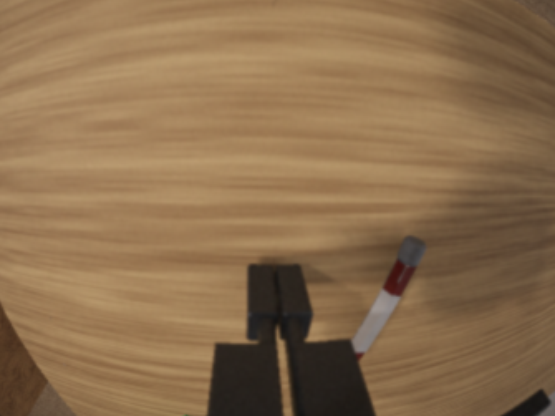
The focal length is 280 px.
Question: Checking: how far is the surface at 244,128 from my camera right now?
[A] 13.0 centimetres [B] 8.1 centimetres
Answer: [B] 8.1 centimetres

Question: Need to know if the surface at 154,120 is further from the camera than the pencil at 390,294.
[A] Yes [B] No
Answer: [B] No

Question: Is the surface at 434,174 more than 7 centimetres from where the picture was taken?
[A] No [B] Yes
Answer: [B] Yes

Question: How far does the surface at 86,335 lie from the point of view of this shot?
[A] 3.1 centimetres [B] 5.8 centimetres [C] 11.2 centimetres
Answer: [C] 11.2 centimetres

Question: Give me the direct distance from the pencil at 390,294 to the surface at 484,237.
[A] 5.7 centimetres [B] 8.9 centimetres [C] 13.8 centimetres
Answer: [A] 5.7 centimetres

